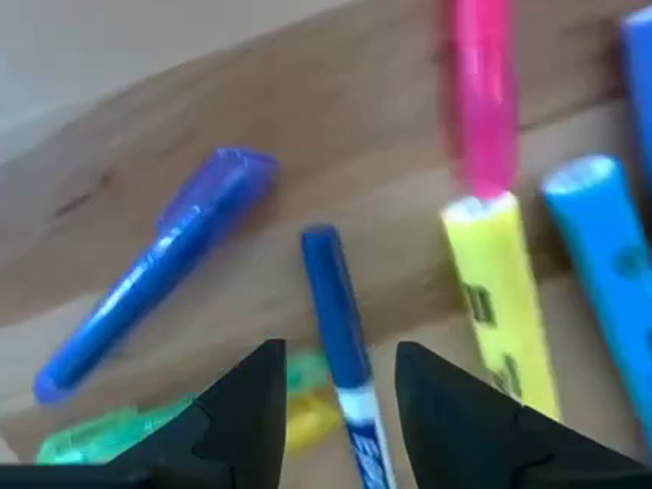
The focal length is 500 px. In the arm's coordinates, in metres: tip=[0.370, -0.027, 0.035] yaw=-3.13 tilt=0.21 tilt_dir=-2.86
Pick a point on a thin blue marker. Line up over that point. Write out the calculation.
Thin blue marker: at (345, 368)
Going straight down, the gripper lands at: (325, 327)
Error right in the image ~ 0.006 m
Error up in the image ~ -0.013 m
Image right, in the arm's axes = (cos(yaw), sin(yaw)) = (cos(-3.13), sin(-3.13)) = (-1.000, -0.012)
Image up, in the arm's axes = (-sin(yaw), cos(yaw)) = (0.012, -1.000)
Move = error right * image right + error up * image up = 0.006 * (-1.000, -0.012) + (-0.013) * (0.012, -1.000) = (-0.006, 0.013) m
Target = tip + move = (0.370, -0.027) + (-0.006, 0.013) = (0.364, -0.014) m
Distance to move = sqrt((-0.006)**2 + 0.013**2) = 0.014 m
Already lined up (within 0.02 m)? 0.014 < 0.02, so yes
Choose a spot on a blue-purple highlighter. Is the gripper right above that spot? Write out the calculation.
Blue-purple highlighter: at (155, 269)
Going straight down, the gripper lands at: (325, 327)
Error right in the image ~ -0.042 m
Error up in the image ~ 0.018 m
Image right, in the arm's axes = (cos(yaw), sin(yaw)) = (cos(-3.13), sin(-3.13)) = (-1.000, -0.012)
Image up, in the arm's axes = (-sin(yaw), cos(yaw)) = (0.012, -1.000)
Move = error right * image right + error up * image up = -0.042 * (-1.000, -0.012) + 0.018 * (0.012, -1.000) = (0.042, -0.017) m
Target = tip + move = (0.370, -0.027) + (0.042, -0.017) = (0.412, -0.044) m
Distance to move = sqrt(0.042**2 + (-0.017)**2) = 0.045 m
Lined up (within 0.02 m)? 0.045 >= 0.02, so no
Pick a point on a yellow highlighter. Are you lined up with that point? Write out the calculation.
Yellow highlighter: at (496, 292)
Going straight down, the gripper lands at: (325, 327)
Error right in the image ~ 0.042 m
Error up in the image ~ 0.011 m
Image right, in the arm's axes = (cos(yaw), sin(yaw)) = (cos(-3.13), sin(-3.13)) = (-1.000, -0.012)
Image up, in the arm's axes = (-sin(yaw), cos(yaw)) = (0.012, -1.000)
Move = error right * image right + error up * image up = 0.042 * (-1.000, -0.012) + 0.011 * (0.012, -1.000) = (-0.042, -0.012) m
Target = tip + move = (0.370, -0.027) + (-0.042, -0.012) = (0.328, -0.039) m
Distance to move = sqrt((-0.042)**2 + (-0.012)**2) = 0.044 m
Lined up (within 0.02 m)? 0.044 >= 0.02, so no
